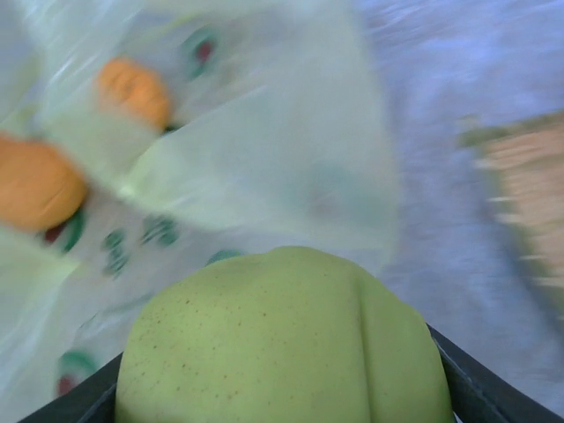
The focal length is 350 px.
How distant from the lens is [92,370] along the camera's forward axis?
206mm

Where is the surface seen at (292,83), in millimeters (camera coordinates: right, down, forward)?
(6, -108, 289)

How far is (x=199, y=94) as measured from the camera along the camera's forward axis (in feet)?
1.013

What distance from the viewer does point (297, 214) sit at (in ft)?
0.745

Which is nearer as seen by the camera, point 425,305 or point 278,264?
point 278,264

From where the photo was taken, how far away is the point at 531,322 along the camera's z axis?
6.63 inches

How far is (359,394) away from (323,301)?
18 mm

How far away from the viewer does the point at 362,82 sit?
271 mm

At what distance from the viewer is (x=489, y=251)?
189mm

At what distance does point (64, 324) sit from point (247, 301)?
0.218 meters

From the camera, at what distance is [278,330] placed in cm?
6.4

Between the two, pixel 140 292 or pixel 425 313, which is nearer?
pixel 425 313

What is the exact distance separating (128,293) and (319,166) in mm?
155

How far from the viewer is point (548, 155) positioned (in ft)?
0.639

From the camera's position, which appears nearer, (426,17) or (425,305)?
(425,305)

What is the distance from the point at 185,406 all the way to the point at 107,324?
7.66 inches

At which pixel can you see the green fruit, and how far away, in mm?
[282,352], 61 mm

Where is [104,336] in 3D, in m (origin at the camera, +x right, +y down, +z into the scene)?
(-0.114, 0.079, 0.216)
